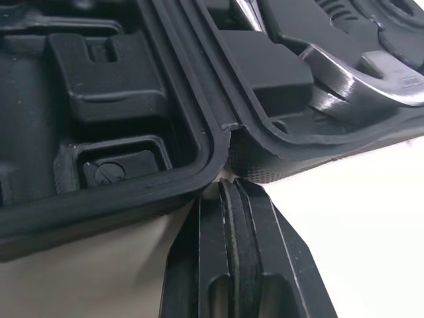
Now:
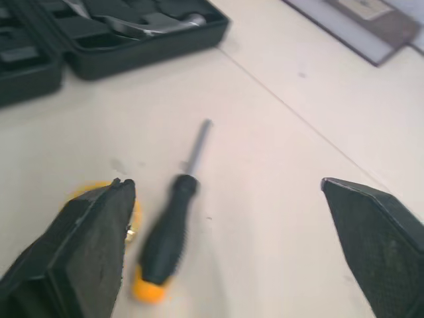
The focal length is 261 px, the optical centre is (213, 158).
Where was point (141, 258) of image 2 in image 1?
out of view
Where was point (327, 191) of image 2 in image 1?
on the gripper
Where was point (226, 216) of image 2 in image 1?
out of view
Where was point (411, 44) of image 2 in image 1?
out of view
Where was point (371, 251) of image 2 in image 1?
on the gripper
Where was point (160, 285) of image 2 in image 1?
out of view
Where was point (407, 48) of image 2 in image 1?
out of view
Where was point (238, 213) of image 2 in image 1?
out of view
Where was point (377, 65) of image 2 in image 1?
out of view
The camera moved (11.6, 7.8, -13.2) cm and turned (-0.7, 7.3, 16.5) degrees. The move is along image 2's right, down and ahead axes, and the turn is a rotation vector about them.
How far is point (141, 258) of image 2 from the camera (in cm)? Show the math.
Same point in image 1: out of view, so can't triangulate
Depth ≈ 14.5 cm
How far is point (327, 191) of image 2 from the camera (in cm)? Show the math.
Same point in image 1: it moves with the camera, so can't triangulate
Depth ≈ 9.8 cm
